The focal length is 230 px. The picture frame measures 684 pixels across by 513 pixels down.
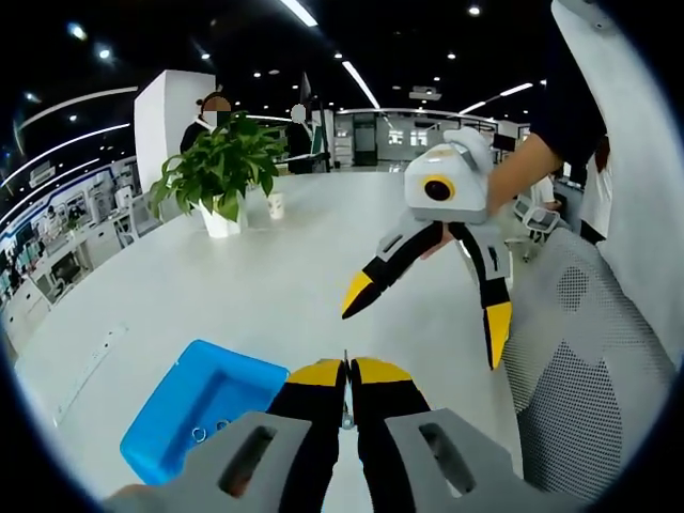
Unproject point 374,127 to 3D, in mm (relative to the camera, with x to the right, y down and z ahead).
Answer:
(703, -3248, 4960)

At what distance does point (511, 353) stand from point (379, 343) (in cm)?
17.5

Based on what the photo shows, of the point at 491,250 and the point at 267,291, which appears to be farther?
the point at 267,291

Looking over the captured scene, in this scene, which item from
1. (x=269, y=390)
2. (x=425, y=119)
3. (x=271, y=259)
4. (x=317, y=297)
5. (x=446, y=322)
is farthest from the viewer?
(x=425, y=119)

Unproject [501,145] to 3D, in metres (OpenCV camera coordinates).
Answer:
(3.384, -2.433, 3.610)

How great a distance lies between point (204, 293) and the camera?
1.136ft

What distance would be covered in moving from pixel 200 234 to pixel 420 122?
5.89 meters

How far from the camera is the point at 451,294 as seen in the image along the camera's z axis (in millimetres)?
319

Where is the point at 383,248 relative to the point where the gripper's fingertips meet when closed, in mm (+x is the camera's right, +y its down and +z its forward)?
(34, -68, 111)

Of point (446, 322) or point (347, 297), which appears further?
point (446, 322)

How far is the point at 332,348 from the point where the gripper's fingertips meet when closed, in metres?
0.14

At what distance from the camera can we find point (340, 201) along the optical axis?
83.1cm

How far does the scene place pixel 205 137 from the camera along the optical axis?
0.47m

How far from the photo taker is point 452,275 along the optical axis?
1.195 ft

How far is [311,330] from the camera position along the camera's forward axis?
0.28 m

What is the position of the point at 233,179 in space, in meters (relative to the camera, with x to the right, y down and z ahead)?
(-0.272, -0.189, 0.472)

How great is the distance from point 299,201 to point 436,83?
5.13 metres

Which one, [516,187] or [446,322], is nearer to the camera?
[516,187]

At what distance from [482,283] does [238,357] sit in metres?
0.22

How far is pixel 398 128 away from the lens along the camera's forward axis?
4944mm

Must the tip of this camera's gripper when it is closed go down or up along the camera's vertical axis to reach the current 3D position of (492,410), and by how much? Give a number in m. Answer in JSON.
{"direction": "down", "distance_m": 0.093}

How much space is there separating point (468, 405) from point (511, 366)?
0.297 ft

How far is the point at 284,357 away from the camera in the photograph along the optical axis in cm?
23.6

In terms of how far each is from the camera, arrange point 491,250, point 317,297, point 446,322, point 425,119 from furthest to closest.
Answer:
point 425,119
point 317,297
point 446,322
point 491,250

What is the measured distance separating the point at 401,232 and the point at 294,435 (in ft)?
0.67

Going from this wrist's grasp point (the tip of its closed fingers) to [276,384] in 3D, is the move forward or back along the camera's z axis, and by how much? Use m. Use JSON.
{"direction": "forward", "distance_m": 0.057}

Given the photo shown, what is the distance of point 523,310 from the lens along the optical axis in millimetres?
223
